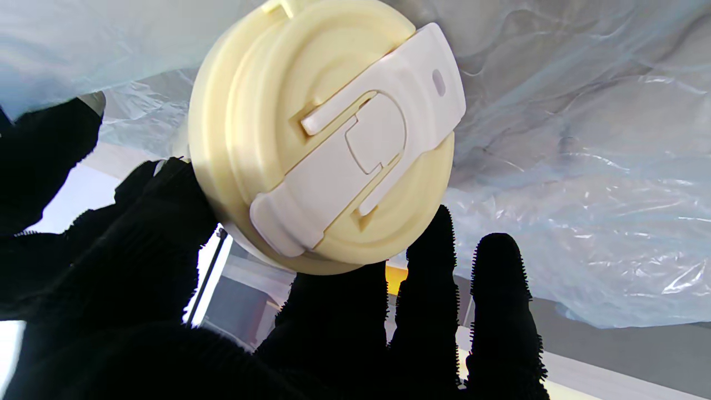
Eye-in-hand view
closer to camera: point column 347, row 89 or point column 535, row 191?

point column 347, row 89

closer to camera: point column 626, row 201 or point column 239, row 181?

point column 239, row 181

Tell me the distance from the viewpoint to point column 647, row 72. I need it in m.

approximately 0.095 m

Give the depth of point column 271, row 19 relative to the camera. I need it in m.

approximately 0.080 m

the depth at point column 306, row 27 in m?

approximately 0.078 m

